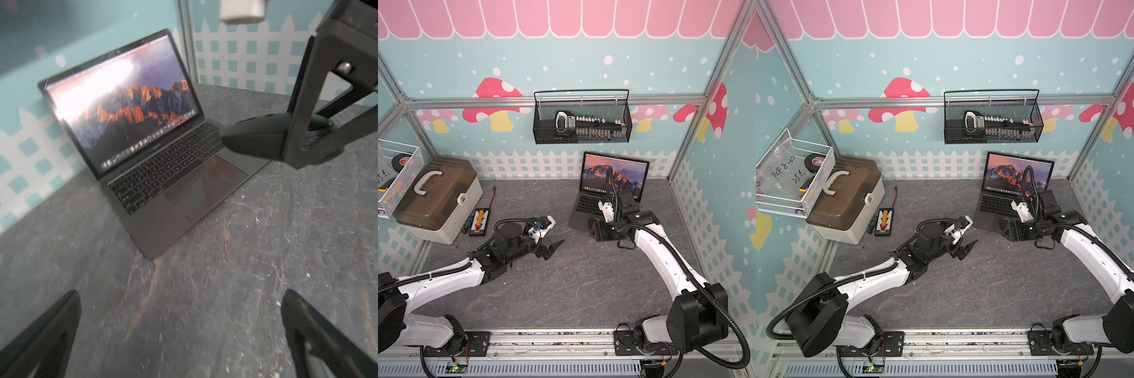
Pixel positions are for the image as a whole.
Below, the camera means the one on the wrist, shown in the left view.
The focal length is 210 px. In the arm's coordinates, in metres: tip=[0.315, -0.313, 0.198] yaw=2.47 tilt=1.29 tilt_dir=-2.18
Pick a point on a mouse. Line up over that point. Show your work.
Mouse: pixel (253, 137)
Where the gripper would land: (216, 370)
Error right in the image ≈ 0.061 m
Error up in the image ≈ 0.113 m
Image right, in the arm's axes = (cos(yaw), sin(yaw)) = (cos(2.47), sin(2.47)) = (-0.783, 0.622)
Image up, in the arm's axes = (-sin(yaw), cos(yaw)) = (-0.622, -0.783)
Move = error right * image right + error up * image up = 0.061 * (-0.783, 0.622) + 0.113 * (-0.622, -0.783) = (-0.118, -0.051) m
New position = tip + move = (0.315, -0.313) + (-0.118, -0.051) = (0.197, -0.364) m
Distance to move = sqrt((-0.118)^2 + (-0.051)^2) = 0.129 m
Lined up already (within 0.02 m)? 0.129 >= 0.02, so no
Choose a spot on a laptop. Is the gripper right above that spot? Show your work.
Laptop: pixel (169, 170)
Where the gripper would land: (216, 370)
Error right in the image ≈ -0.057 m
Error up in the image ≈ 0.301 m
Image right, in the arm's axes = (cos(yaw), sin(yaw)) = (cos(2.47), sin(2.47)) = (-0.783, 0.622)
Image up, in the arm's axes = (-sin(yaw), cos(yaw)) = (-0.622, -0.783)
Move = error right * image right + error up * image up = -0.057 * (-0.783, 0.622) + 0.301 * (-0.622, -0.783) = (-0.143, -0.271) m
New position = tip + move = (0.315, -0.313) + (-0.143, -0.271) = (0.172, -0.584) m
Distance to move = sqrt((-0.143)^2 + (-0.271)^2) = 0.306 m
Lined up (within 0.02 m)? 0.306 >= 0.02, so no
